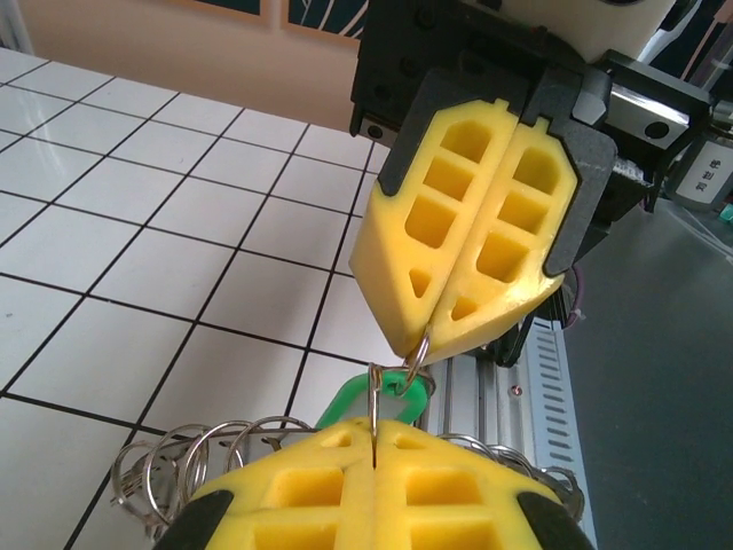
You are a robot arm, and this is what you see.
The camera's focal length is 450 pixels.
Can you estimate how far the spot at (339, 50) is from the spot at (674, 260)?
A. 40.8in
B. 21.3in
B
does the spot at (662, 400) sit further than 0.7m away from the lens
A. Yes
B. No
B
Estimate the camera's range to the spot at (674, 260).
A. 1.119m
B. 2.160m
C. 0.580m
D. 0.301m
C
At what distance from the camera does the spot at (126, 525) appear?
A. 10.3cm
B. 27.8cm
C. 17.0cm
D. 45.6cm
B
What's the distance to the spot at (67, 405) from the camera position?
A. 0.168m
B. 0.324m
B
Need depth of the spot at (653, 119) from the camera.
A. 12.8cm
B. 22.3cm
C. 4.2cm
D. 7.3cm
A
